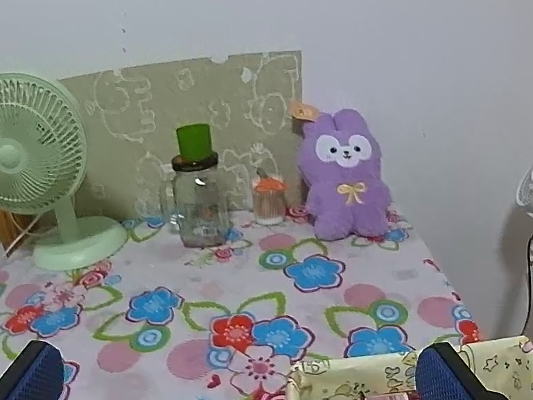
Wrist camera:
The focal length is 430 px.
(1) Look at the green desk fan: is the purple plush bunny to its left or its right in the photo?
Solution: Right
(2) Is the purple plush bunny less than 0.06 metres wide from edge to edge?
Solution: No
